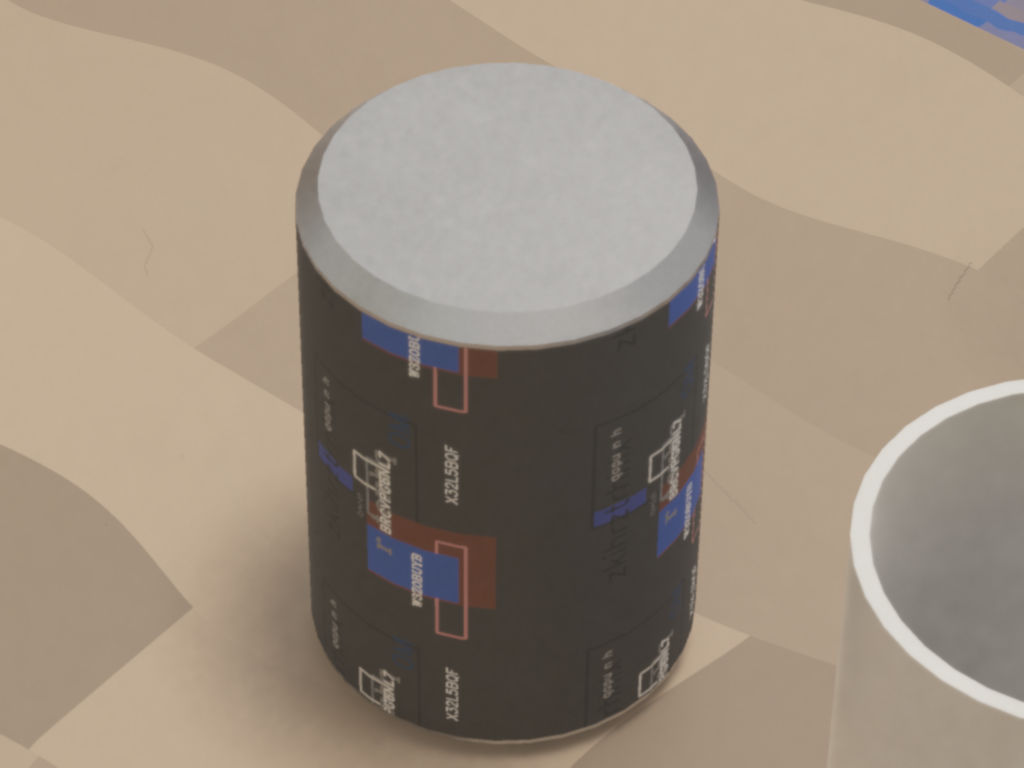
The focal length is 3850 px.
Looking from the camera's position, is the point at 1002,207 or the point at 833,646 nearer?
the point at 833,646

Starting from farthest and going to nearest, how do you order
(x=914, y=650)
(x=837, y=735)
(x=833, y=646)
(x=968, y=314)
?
(x=968, y=314) → (x=833, y=646) → (x=837, y=735) → (x=914, y=650)

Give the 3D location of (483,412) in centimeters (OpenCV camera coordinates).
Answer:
(-0.5, 0.5, 65.5)

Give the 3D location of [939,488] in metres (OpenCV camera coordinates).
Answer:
(0.071, 0.017, 0.641)

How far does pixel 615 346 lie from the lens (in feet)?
2.136

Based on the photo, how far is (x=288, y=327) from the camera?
802 mm

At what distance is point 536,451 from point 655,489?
1.25 inches

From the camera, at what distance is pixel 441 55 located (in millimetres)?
867

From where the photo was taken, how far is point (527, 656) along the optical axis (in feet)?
2.292

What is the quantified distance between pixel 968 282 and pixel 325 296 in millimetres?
201

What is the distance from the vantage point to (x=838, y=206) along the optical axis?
0.831 meters

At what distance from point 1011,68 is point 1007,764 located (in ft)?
1.001

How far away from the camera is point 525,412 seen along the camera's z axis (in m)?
0.655

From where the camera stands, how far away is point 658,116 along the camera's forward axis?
68.1 cm

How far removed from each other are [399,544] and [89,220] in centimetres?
17.0

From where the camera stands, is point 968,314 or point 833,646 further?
point 968,314

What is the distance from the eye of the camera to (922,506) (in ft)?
2.102

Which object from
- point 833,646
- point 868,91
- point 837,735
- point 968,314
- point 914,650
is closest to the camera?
point 914,650

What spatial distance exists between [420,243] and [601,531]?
0.210 ft

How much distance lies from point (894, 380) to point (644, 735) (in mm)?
111

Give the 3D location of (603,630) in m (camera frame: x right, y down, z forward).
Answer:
(0.017, 0.045, 0.700)

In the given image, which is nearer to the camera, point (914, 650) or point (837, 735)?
point (914, 650)

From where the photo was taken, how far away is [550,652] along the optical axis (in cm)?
69.9
